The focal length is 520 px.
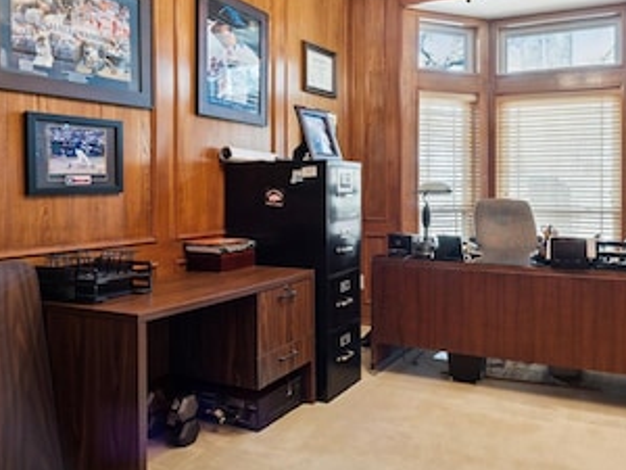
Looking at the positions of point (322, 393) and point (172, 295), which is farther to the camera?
point (322, 393)

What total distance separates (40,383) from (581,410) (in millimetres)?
2582

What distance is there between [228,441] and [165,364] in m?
0.59

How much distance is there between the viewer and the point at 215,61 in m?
3.30

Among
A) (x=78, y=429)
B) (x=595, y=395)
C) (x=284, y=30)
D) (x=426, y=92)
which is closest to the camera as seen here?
(x=78, y=429)

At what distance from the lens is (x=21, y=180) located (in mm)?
2460

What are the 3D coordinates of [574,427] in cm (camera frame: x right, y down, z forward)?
(137, 100, 255)

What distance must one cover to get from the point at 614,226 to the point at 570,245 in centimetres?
179

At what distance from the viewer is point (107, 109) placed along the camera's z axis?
275 cm

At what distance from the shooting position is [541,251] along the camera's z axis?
311 centimetres

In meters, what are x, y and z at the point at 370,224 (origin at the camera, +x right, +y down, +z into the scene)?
(0.56, -0.10, 4.69)

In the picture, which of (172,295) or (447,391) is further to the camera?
(447,391)

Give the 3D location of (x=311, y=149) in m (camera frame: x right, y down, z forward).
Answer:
(0.03, -0.62, 3.77)

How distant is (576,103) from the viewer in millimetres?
4294

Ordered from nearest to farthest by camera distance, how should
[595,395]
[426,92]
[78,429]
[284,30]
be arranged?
[78,429] < [595,395] < [284,30] < [426,92]

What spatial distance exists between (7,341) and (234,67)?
1969 millimetres

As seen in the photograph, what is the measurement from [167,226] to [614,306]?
2513 mm

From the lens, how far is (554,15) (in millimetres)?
4323

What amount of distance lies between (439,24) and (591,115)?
1.65 metres

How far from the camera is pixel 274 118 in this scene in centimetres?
383

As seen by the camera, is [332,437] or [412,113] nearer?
[332,437]

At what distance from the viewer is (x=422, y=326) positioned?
11.0 feet

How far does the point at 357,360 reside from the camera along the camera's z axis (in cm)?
340
